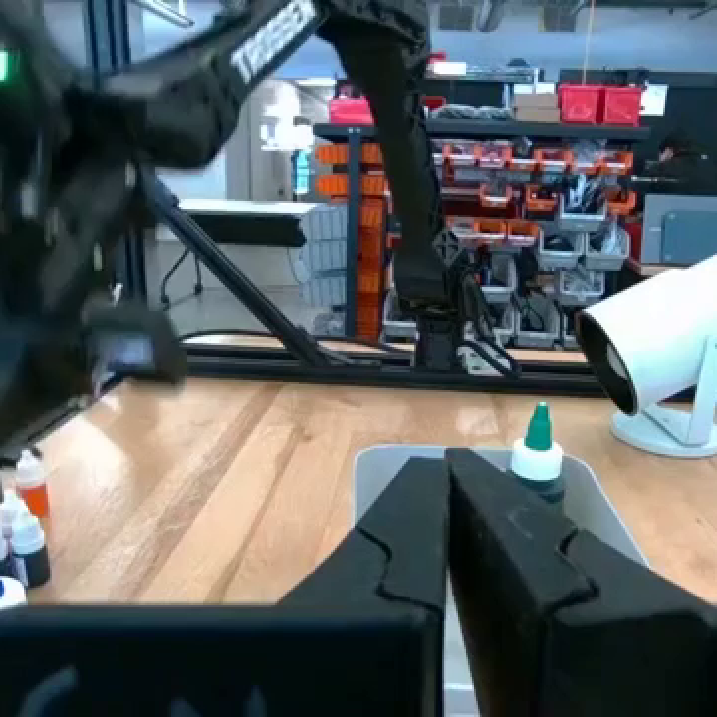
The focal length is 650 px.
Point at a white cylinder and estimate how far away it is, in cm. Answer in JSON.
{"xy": [646, 327], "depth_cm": 55.6}
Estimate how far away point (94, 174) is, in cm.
34.8
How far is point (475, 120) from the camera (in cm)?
219.3
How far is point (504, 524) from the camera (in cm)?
7.6
